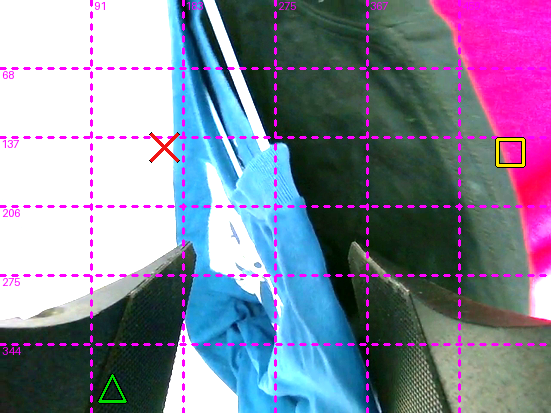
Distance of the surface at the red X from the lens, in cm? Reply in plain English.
Estimated at 61.4 centimeters.

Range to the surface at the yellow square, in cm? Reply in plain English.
The depth is 20.9 centimeters.

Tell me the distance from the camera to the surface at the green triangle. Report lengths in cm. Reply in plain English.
About 7.7 centimeters.

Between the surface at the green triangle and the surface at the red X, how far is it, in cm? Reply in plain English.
~58.4 centimeters

